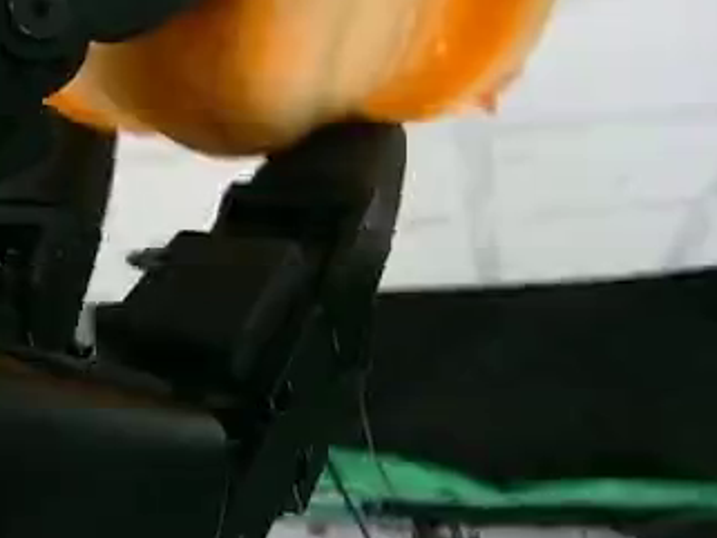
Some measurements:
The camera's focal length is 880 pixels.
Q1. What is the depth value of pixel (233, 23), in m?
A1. Roughly 0.123 m.

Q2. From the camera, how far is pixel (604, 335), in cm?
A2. Estimated at 74.1 cm.

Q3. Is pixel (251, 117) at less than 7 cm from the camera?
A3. Nope.

